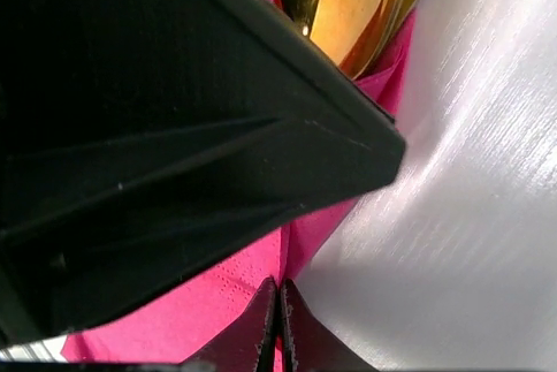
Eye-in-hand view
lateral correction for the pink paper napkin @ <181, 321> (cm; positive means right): -3.8
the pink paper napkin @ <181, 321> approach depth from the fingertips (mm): 5
